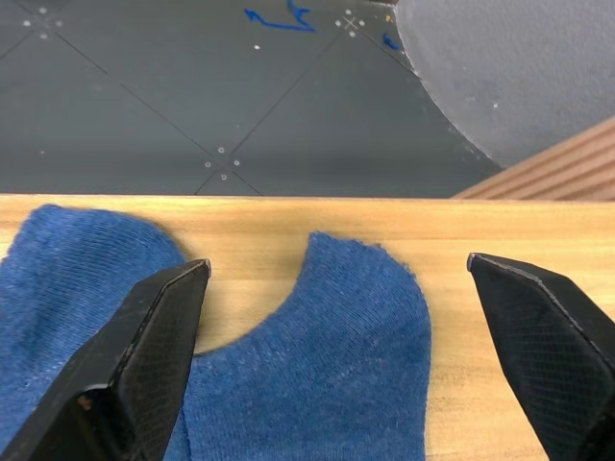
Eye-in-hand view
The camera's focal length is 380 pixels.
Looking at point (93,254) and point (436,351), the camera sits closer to point (93,254).
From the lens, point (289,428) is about 13.6 cm away.
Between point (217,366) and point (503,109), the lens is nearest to point (217,366).
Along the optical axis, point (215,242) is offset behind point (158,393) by 7.6 cm.
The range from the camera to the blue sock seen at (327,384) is 14.1 cm.
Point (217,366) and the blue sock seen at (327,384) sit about 4.1 cm from each other.
